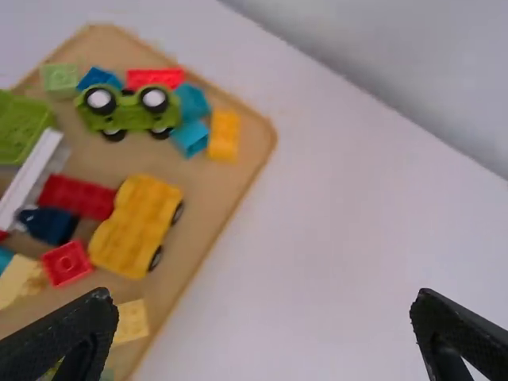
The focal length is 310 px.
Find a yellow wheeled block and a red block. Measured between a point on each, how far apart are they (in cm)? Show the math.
Yellow wheeled block: at (135, 226), depth ≈ 29.0 cm
Red block: at (77, 196), depth ≈ 28.8 cm
Offset across the image ≈ 6.1 cm
Depth offset = 29.0 - 28.8 = 0.2 cm
Straight-line distance = √(offset across the image² + depth offset²) = √(6.1² + 0.2²) = 6.1 cm
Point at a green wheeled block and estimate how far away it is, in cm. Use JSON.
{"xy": [127, 113], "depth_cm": 29.8}
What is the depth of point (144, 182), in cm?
30.5
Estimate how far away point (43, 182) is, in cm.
28.5
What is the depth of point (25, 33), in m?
0.354
